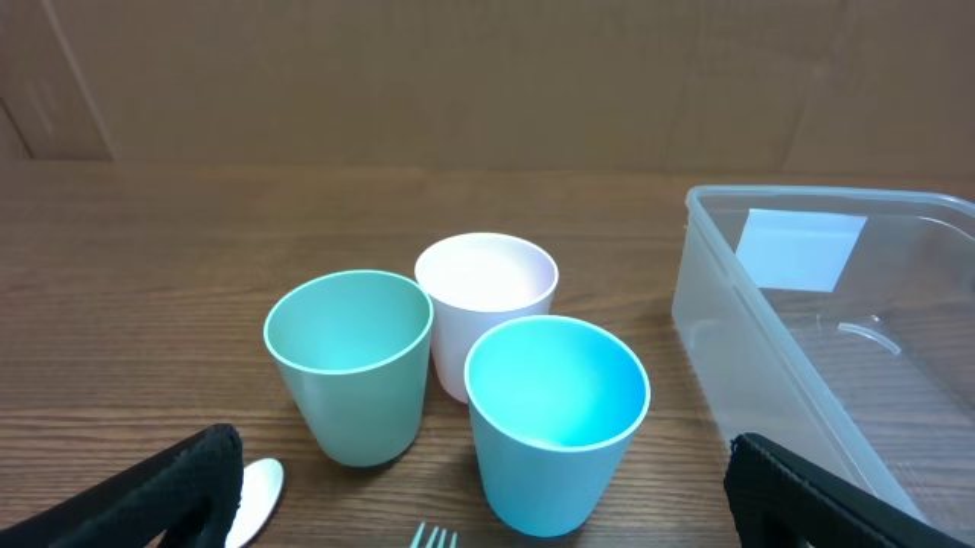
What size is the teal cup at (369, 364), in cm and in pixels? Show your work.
True size ~ 10.0 cm
Edge pixels: (325, 275), (409, 444)
Size in the image = sqrt((409 - 325)**2 + (444 - 275)**2) = 189 px
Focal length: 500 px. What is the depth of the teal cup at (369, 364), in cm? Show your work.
Depth = focal length * true size / size in the image = 500 * 10.0 / 189 = 26.5 cm
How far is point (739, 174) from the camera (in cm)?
59.4
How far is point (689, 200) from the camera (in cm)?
32.4
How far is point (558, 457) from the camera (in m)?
0.181
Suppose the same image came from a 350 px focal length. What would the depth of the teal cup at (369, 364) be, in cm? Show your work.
Depth = focal length * true size / size in the image = 350 * 10.0 / 189 = 18.5 cm
